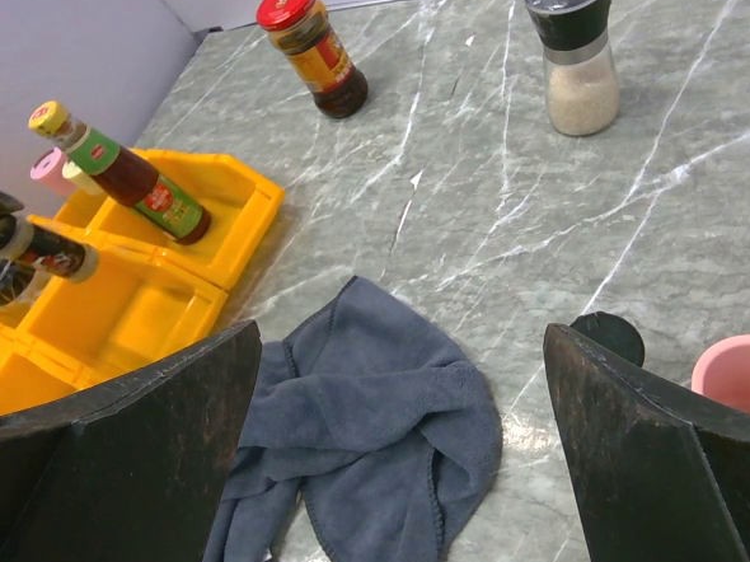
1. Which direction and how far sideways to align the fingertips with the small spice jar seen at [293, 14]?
From here, 116 mm left.
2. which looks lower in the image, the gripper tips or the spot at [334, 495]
The spot at [334, 495] is lower in the image.
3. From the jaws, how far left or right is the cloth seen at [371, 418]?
Best guess: 27 mm left.
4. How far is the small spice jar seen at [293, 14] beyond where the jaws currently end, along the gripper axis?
Approx. 413 mm.
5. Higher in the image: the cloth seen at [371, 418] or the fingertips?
In the image, the fingertips appear higher than the cloth seen at [371, 418].
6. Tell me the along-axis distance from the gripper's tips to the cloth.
Roughly 69 mm.
